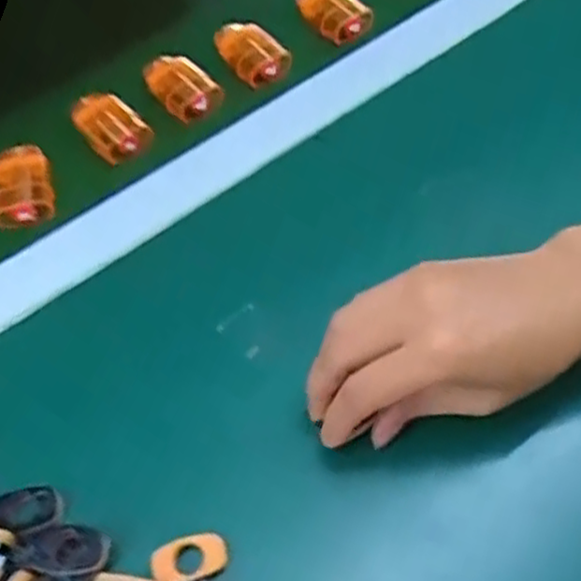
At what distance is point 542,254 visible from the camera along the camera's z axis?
12.47 inches

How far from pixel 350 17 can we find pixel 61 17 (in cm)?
68.5

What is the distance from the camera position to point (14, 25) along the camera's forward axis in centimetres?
107.9

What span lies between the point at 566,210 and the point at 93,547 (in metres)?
0.478

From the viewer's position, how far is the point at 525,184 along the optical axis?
61.3cm

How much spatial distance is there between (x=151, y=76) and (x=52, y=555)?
0.331 m

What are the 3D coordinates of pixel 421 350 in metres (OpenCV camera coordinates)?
(0.054, 0.025, 0.292)

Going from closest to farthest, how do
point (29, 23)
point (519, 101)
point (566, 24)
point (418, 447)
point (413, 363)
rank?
point (413, 363) < point (418, 447) < point (566, 24) < point (519, 101) < point (29, 23)

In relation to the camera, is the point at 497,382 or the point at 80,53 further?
the point at 80,53

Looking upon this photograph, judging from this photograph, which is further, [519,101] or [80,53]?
[80,53]

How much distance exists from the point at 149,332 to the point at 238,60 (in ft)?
0.687

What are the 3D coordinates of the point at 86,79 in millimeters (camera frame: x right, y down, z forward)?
(-321, -331, 1120)

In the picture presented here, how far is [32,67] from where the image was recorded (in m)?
1.120

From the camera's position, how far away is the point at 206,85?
1.603 ft

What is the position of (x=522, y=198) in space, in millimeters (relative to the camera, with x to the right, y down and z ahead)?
(200, -79, 618)

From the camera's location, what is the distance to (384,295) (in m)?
0.323

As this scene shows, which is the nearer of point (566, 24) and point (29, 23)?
point (566, 24)

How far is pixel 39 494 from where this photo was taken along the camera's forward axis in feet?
1.124

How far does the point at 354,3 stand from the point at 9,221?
11.33 inches

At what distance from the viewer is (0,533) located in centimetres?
32.5

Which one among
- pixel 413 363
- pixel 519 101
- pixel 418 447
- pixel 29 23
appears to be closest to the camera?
pixel 413 363

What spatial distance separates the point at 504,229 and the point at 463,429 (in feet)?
1.070

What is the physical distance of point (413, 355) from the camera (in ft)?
0.963
